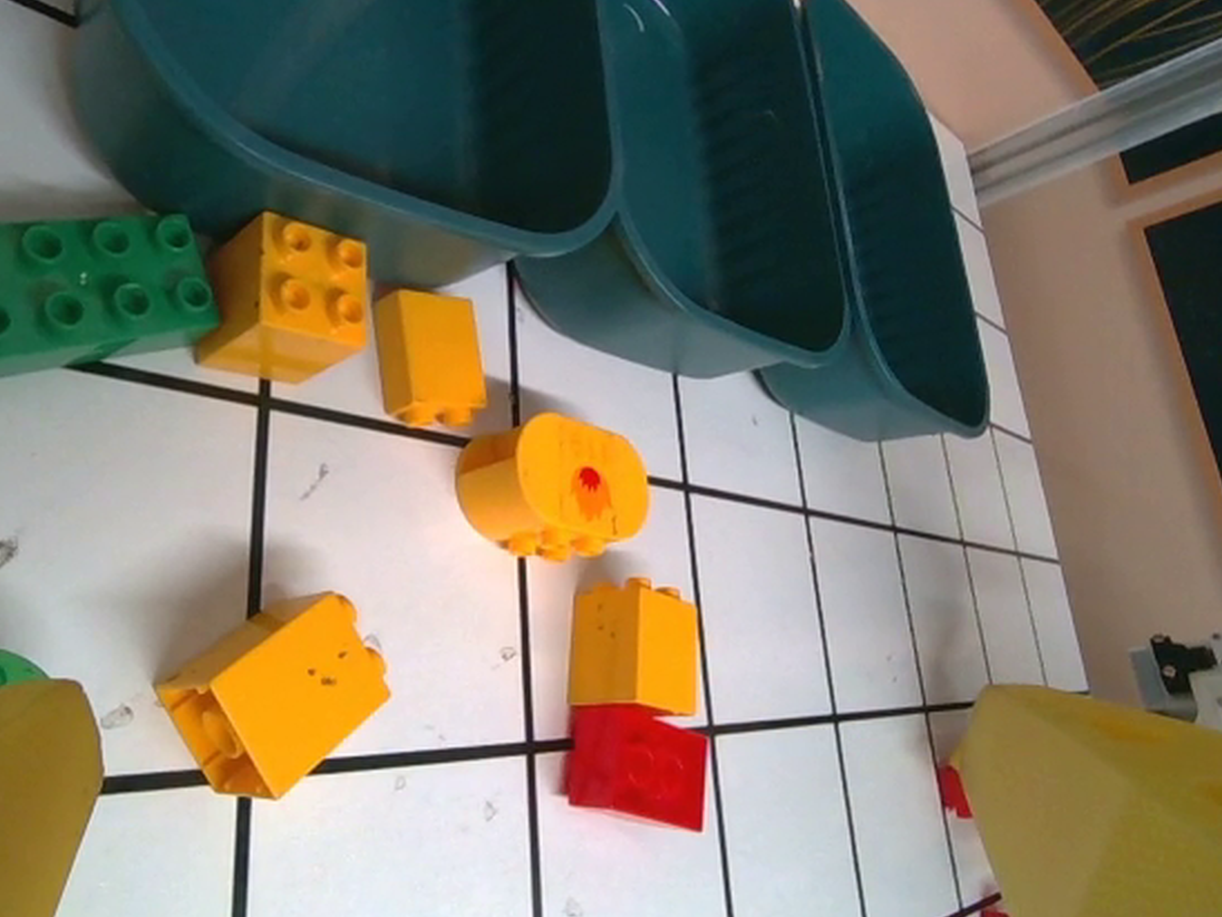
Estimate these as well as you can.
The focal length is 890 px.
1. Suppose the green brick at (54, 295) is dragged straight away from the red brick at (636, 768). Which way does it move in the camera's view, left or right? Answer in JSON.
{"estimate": "left"}
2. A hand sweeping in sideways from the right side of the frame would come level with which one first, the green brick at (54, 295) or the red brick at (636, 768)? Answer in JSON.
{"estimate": "the red brick"}
